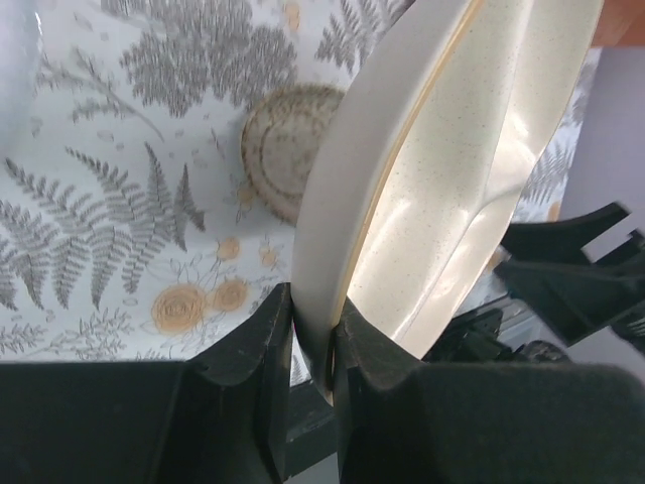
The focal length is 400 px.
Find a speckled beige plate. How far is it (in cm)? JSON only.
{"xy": [283, 133], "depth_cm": 29.4}
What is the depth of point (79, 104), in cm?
21.8
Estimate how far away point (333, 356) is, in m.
0.110
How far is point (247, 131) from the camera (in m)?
0.273
